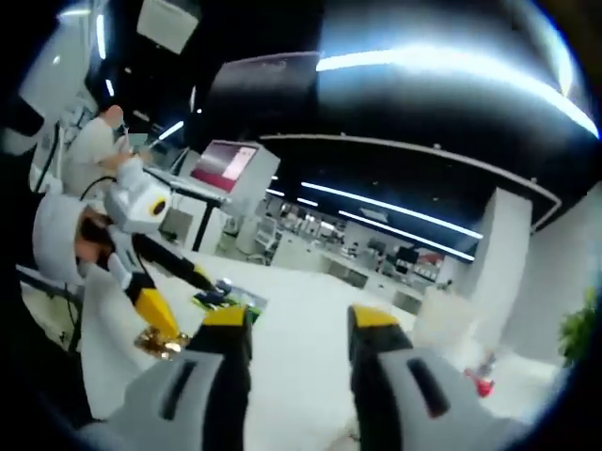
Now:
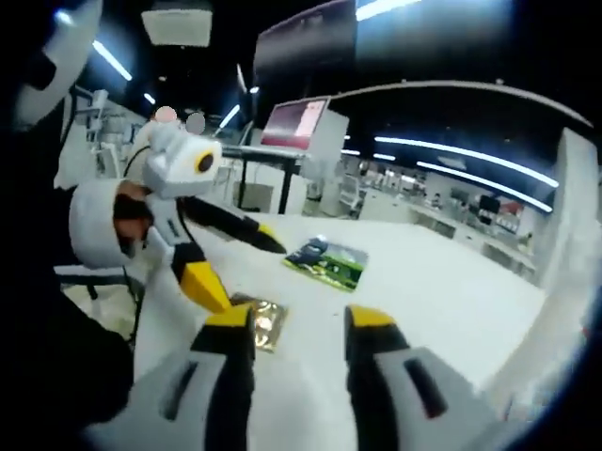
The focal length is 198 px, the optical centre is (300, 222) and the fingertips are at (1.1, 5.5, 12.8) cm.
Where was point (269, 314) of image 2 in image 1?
[180, 341]
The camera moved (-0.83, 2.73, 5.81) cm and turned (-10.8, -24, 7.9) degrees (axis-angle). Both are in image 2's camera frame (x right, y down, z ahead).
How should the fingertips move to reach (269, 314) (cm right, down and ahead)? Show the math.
Match in image 1: (180, 341)
Lens distortion: too large to triangulate
Estimated depth ~ 18.7 cm
Right of the camera ~ -3.2 cm
Down from the camera ~ 9.4 cm
Offset = (right, down, depth) - fingertips = (-3.2, 9.4, 18.7) - (1.1, 5.5, 12.8) = (-4.3, 3.9, 5.9) cm
Is that point where the fingertips would close? no
